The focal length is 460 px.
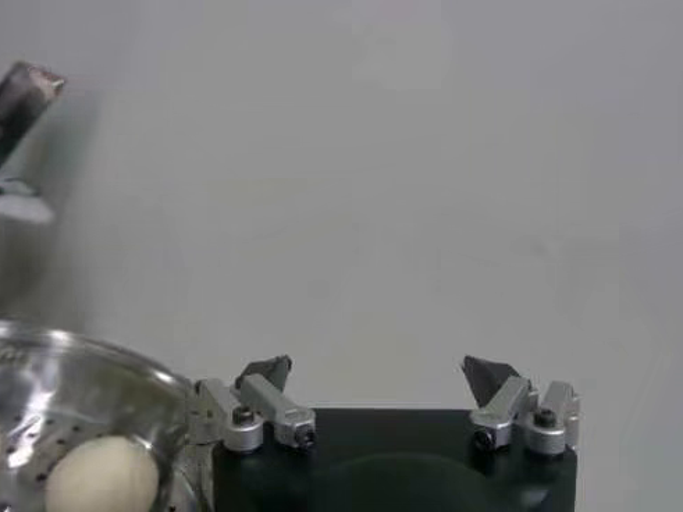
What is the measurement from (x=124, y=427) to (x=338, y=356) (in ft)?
0.774

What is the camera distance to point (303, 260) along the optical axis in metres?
0.611

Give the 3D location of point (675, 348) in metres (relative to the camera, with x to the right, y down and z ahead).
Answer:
(0.258, 0.071, 0.340)

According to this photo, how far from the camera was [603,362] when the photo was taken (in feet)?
1.215

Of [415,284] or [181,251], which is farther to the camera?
[181,251]

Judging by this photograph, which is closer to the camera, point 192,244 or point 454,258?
point 454,258

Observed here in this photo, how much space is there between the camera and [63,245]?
1.051m

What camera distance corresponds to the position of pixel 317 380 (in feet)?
1.845

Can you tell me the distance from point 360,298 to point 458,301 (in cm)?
12.5

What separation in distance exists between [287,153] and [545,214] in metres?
0.382

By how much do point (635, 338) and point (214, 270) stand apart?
0.569m

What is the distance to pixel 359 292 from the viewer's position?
21.54 inches

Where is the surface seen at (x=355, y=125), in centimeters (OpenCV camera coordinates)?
(1.8, -17.0, 59.6)

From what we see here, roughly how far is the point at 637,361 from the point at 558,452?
26.8 cm

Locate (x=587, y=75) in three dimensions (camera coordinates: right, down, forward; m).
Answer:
(0.232, -0.170, 0.420)

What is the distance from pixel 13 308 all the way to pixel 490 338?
1205mm

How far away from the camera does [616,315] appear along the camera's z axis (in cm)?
37.1

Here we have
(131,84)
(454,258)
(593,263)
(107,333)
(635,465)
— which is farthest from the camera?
(131,84)

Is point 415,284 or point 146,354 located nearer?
point 415,284

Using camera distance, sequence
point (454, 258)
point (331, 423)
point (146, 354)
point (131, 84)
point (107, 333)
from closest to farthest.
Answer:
1. point (331, 423)
2. point (454, 258)
3. point (146, 354)
4. point (107, 333)
5. point (131, 84)

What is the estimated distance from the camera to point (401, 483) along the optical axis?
12.6 centimetres

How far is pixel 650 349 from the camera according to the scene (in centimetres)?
35.1

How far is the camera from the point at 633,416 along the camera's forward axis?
34.9 cm
